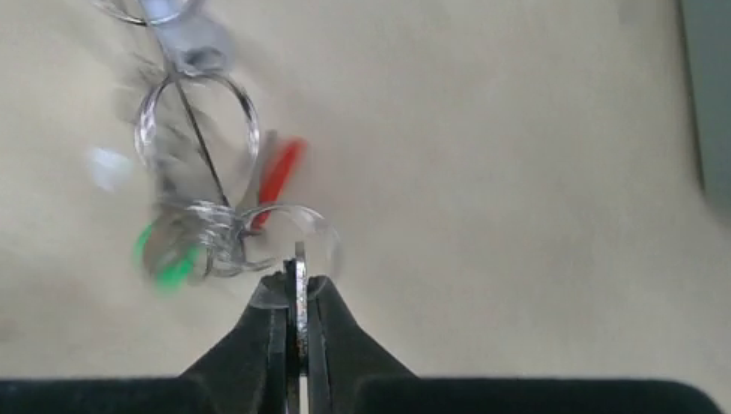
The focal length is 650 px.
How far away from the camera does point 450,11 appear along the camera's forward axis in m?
0.279

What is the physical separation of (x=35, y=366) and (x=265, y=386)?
231 mm

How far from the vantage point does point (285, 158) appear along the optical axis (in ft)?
0.905

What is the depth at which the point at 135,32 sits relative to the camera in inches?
10.58

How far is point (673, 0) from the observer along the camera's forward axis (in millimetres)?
286

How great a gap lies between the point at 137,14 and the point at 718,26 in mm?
229

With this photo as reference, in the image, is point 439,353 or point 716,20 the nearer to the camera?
point 716,20

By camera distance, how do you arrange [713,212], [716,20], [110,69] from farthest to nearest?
[713,212]
[110,69]
[716,20]

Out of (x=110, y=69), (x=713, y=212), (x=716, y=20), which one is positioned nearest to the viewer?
(x=716, y=20)

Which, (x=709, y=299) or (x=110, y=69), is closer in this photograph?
(x=110, y=69)

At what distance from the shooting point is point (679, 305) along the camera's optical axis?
29.2cm

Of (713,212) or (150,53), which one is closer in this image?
(150,53)

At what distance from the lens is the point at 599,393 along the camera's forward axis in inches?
1.41

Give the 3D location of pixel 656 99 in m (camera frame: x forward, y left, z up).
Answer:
(0.288, -0.124, 0.046)

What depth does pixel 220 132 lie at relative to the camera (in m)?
0.273

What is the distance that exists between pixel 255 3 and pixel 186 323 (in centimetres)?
14.0

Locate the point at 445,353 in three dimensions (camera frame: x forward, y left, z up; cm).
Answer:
(28.4, -3.3, -6.2)

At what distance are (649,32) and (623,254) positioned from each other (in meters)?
0.096

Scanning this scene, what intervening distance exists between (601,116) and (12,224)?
25.7cm

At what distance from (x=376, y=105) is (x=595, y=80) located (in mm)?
95

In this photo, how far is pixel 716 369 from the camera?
11.59 inches

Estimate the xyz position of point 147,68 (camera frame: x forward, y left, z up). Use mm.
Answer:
(270, 94, 59)

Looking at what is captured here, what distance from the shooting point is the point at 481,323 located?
0.936 ft
